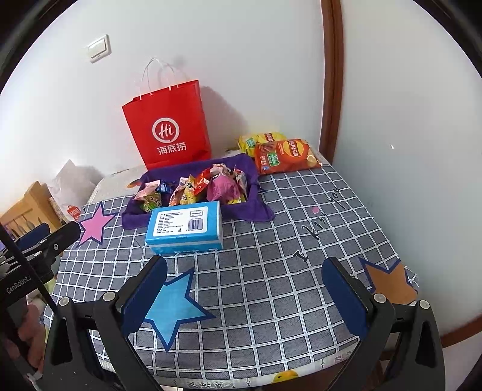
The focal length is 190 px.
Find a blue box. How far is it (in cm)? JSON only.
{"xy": [187, 228], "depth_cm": 33.8}
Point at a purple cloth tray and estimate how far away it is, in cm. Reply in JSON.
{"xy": [256, 210], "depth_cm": 40.7}
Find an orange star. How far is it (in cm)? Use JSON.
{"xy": [392, 279], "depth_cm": 26.1}
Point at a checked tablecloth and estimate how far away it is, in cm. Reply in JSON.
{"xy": [271, 285], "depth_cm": 29.8}
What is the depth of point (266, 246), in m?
0.364
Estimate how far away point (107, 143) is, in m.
0.549
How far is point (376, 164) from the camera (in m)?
0.473
